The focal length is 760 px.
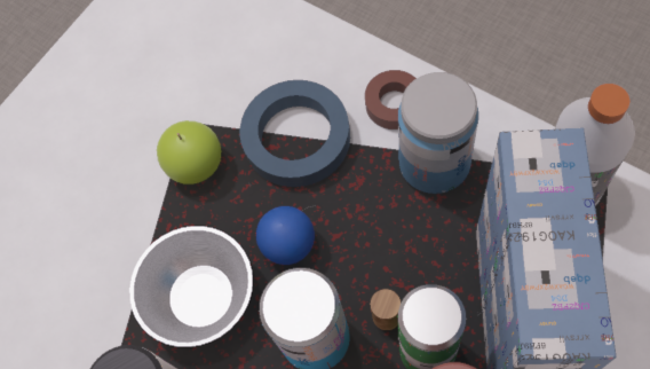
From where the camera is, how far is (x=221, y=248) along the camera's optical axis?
749 millimetres

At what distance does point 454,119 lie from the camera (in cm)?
66.9

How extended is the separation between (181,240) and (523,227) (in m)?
0.35

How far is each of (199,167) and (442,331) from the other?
0.31m

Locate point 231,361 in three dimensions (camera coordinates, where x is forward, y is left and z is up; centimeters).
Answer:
(72.5, 8.9, -16.9)

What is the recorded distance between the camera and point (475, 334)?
71.2cm

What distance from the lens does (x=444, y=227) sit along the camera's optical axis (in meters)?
0.76

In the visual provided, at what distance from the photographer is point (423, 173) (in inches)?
28.77

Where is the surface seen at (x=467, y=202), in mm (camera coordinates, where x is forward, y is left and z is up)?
(767, -144, -18)

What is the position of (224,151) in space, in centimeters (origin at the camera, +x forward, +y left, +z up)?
(81.8, 10.7, 3.5)

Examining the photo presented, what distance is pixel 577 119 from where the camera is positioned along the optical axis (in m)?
0.64

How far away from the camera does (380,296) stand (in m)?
0.69

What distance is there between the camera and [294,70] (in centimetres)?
85.3

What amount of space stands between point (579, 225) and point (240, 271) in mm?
340

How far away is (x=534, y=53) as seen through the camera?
71.10 inches
